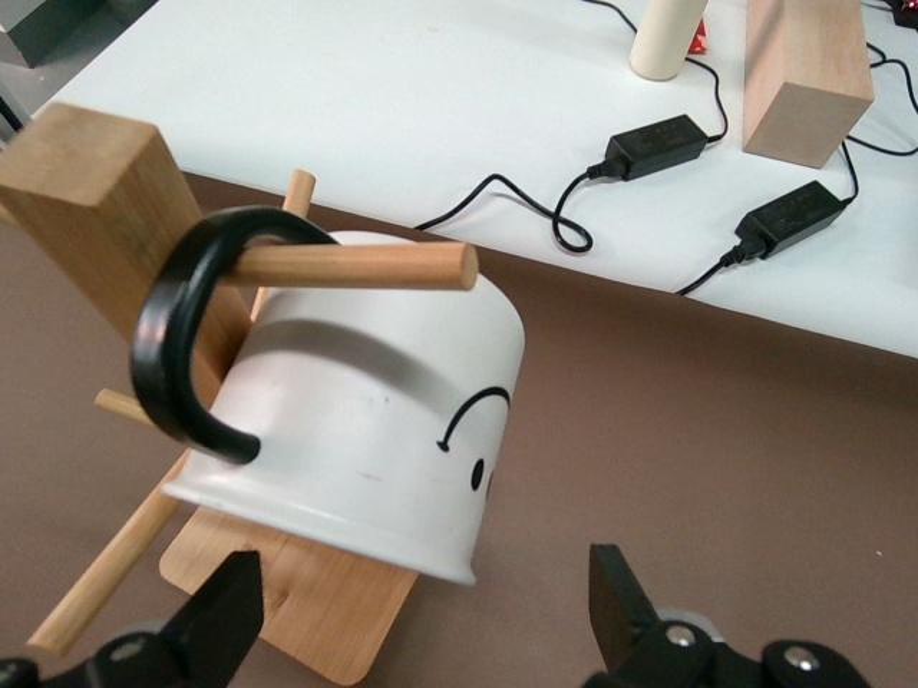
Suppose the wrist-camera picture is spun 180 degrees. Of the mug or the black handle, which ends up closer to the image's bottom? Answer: the black handle
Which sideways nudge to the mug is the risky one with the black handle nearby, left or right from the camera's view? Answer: left
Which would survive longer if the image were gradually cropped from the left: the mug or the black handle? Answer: the mug
